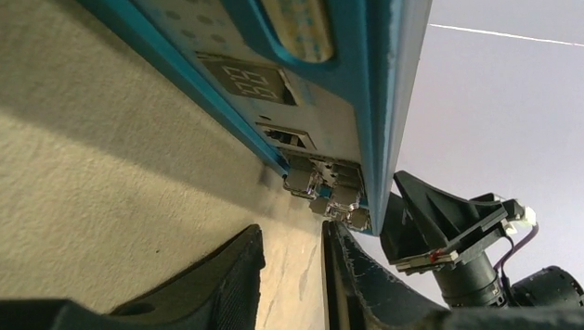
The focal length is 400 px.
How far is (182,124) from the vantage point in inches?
3.48

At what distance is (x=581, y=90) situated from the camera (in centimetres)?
62.5

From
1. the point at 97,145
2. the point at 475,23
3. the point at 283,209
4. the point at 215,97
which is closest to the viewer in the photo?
the point at 97,145

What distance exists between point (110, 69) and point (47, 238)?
2.7 cm

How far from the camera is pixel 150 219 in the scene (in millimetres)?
85

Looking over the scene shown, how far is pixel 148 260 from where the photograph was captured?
0.288ft

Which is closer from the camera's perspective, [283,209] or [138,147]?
[138,147]

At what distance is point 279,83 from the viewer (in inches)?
2.76

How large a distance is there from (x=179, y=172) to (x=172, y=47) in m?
0.033

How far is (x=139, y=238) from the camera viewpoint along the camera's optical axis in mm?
83

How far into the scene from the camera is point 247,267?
0.333ft

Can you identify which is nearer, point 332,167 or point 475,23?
point 332,167

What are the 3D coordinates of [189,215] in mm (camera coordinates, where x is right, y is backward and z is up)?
(-25, -101, -13)

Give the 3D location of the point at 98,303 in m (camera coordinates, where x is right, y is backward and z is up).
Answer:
(-0.035, -0.075, -0.025)

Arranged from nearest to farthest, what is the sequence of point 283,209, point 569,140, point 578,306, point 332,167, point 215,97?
point 215,97 → point 332,167 → point 283,209 → point 578,306 → point 569,140

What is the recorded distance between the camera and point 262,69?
6.6 centimetres

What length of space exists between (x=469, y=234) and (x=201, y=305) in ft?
1.125

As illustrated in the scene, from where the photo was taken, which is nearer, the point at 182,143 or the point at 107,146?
the point at 107,146

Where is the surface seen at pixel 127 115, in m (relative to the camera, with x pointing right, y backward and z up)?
(-0.028, -0.071, 0.009)

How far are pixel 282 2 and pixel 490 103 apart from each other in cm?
70.8

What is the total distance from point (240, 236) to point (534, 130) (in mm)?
652

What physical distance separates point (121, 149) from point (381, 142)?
47mm

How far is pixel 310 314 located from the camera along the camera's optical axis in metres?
0.341
